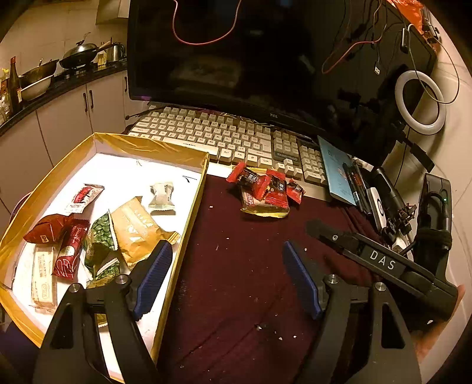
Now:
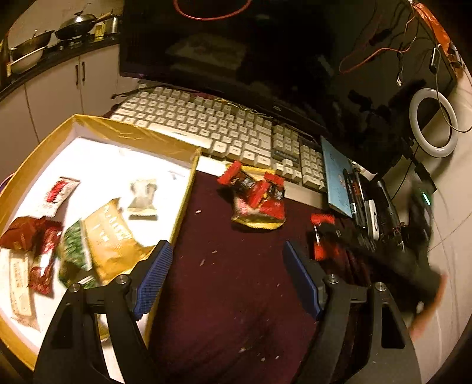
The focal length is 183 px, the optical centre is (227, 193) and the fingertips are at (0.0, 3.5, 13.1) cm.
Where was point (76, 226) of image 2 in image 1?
[104, 217]
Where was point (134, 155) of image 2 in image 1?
[150, 165]
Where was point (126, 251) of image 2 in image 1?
[149, 236]
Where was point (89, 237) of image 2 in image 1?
[115, 226]
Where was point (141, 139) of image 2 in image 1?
[156, 151]
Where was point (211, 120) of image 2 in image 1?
[216, 132]
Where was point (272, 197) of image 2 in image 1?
[275, 188]
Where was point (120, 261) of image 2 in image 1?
[143, 245]
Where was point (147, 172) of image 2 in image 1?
[163, 177]
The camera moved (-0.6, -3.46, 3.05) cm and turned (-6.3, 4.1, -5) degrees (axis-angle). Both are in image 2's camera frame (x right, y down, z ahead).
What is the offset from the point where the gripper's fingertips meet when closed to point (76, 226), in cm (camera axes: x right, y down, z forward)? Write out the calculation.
In image 1: (104, 217)
Lens distortion: too large to triangulate
Estimated depth ≈ 12.6 cm
Right of the camera ≈ -14.2 cm
Down from the camera ≈ 3.0 cm
From the fingertips = (right, down, depth) - fingertips = (-14.2, 3.0, 12.6) - (0.0, 3.5, 13.1) = (-14.2, -0.5, -0.5) cm
Between the fingers? no
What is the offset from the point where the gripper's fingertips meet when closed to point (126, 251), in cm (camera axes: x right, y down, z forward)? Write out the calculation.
In image 1: (149, 236)
Lens distortion: too large to triangulate
Estimated depth ≈ 13.8 cm
Right of the camera ≈ -8.9 cm
Down from the camera ≈ 5.1 cm
From the fingertips = (right, down, depth) - fingertips = (-8.9, 5.1, 13.8) - (0.0, 3.5, 13.1) = (-8.9, 1.6, 0.7) cm
Between the fingers? no
